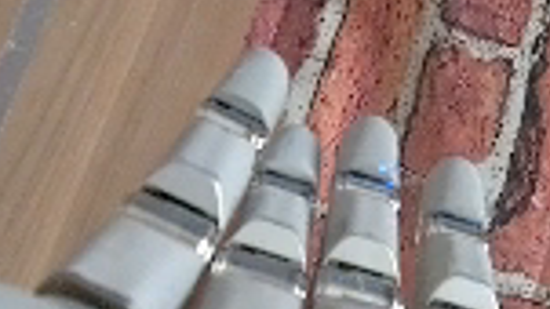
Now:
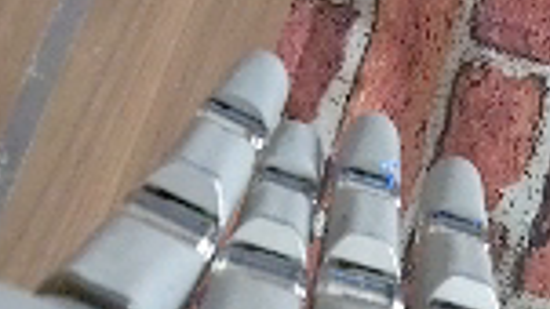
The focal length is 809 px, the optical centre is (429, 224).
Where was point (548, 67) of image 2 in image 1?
[514, 49]
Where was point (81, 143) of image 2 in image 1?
[57, 113]
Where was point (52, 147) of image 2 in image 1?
[29, 116]
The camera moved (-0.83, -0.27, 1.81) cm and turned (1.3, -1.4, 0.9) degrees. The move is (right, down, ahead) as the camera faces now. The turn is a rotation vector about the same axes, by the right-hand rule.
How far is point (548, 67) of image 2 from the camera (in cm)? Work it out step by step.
In image 1: (514, 49)
Lens distortion: small, but non-square pixels can throw off triangulation
Estimated depth ≈ 51.6 cm
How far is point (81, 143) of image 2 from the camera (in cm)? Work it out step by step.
In image 1: (57, 113)
Lens distortion: small, but non-square pixels can throw off triangulation
Estimated depth ≈ 28.8 cm
